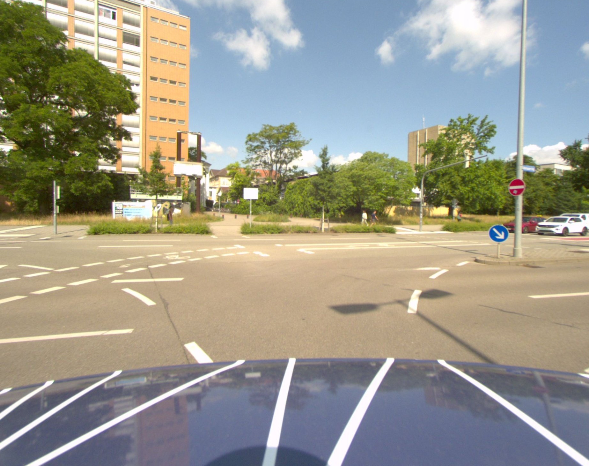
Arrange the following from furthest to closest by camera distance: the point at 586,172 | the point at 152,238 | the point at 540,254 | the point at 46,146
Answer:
the point at 586,172
the point at 46,146
the point at 152,238
the point at 540,254

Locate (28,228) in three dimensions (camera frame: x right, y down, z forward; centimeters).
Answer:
(-2047, -41, 2218)

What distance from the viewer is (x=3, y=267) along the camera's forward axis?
869 cm

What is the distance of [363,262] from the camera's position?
31.2 feet

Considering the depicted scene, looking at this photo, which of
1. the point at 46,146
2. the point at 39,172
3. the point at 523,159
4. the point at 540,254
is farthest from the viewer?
the point at 523,159

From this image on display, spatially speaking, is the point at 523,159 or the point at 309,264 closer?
the point at 309,264

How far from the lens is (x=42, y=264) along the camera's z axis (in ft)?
30.0

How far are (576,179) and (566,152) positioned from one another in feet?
22.8

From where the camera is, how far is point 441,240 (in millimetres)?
18073

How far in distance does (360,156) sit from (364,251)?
22896mm

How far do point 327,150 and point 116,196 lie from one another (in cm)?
2675

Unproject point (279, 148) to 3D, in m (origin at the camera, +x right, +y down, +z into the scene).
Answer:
(-3.00, -16.80, 56.83)

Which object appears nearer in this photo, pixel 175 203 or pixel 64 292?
pixel 64 292

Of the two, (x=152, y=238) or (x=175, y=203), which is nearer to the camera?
(x=152, y=238)

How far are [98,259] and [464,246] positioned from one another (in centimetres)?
1601

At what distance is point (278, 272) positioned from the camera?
8.26 metres

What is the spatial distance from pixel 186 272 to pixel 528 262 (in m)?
10.6

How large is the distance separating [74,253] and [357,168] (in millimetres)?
26539

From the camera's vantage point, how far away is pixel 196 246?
14.6 metres

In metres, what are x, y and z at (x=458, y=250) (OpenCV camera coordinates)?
(7.39, 0.77, 13.26)

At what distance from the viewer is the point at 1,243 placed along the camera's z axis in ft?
49.3

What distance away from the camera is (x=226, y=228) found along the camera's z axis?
81.9ft

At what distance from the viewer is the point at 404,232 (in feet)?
81.3
